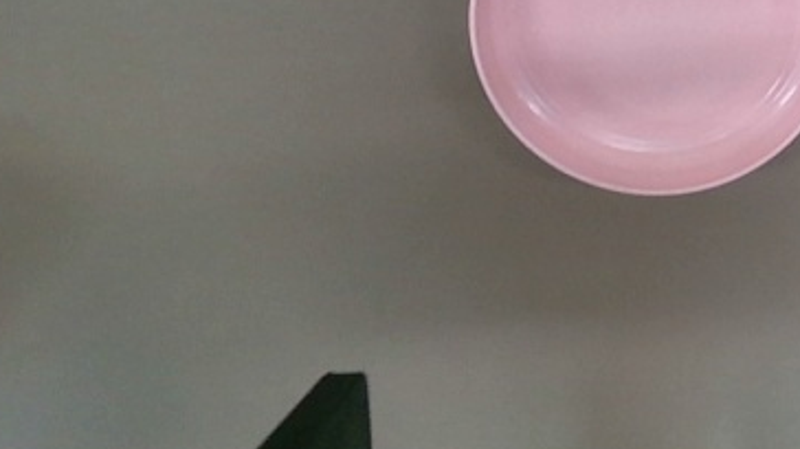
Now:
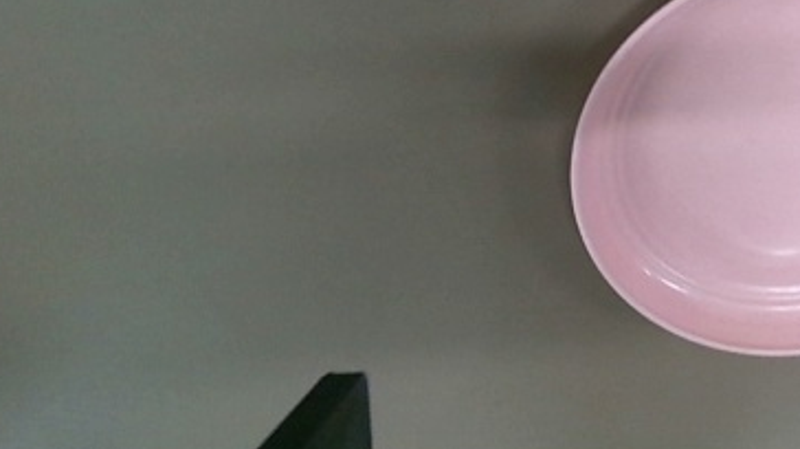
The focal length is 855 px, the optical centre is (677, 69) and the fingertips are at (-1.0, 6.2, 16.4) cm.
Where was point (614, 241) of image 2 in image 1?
[517, 100]
